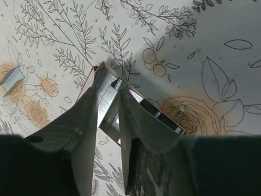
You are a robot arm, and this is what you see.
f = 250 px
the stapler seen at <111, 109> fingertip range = 25 millimetres
